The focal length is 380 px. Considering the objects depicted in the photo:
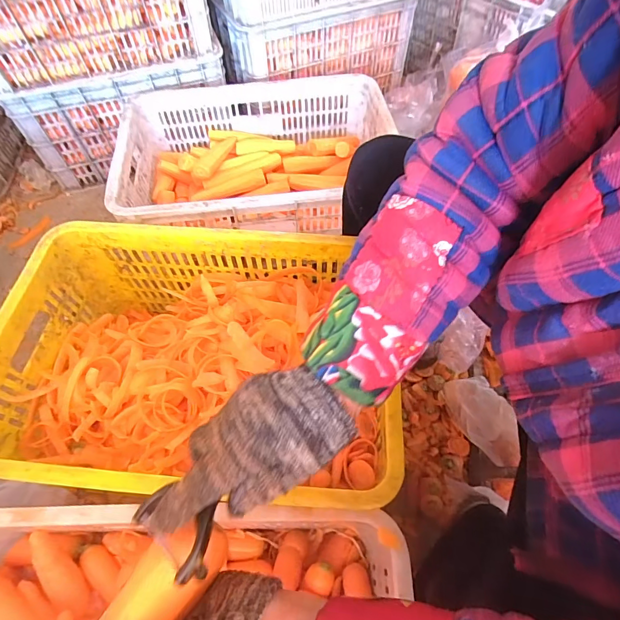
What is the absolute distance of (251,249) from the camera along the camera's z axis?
0.59m

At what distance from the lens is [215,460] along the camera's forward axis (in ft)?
0.78

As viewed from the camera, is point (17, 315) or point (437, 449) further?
point (437, 449)

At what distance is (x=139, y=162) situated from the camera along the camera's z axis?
79.0 centimetres

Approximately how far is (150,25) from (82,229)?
538mm

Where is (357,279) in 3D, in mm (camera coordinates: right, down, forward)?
(34, -22, 274)

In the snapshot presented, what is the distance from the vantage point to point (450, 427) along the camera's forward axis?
694mm

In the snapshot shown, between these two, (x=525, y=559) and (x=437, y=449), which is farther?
(x=437, y=449)

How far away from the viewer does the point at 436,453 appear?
677 millimetres

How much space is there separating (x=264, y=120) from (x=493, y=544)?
915 mm

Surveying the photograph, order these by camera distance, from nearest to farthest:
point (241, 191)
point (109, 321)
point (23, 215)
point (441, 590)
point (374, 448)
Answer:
1. point (374, 448)
2. point (441, 590)
3. point (109, 321)
4. point (241, 191)
5. point (23, 215)

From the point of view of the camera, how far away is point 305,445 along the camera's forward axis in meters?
0.25

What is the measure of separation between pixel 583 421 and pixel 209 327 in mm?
460

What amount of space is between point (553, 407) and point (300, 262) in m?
0.44

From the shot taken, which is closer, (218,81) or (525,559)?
(525,559)

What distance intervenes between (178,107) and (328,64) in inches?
19.25

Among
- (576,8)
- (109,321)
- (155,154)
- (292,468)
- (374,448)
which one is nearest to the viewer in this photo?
(576,8)

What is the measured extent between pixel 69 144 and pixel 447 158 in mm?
1027

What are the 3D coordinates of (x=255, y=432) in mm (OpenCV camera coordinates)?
(-34, 77, 238)

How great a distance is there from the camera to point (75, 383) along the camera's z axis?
0.52 meters

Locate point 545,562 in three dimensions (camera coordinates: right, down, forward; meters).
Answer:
(0.164, 0.176, 0.263)

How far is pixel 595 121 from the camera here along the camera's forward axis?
0.19 meters

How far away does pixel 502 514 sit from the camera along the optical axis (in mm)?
547
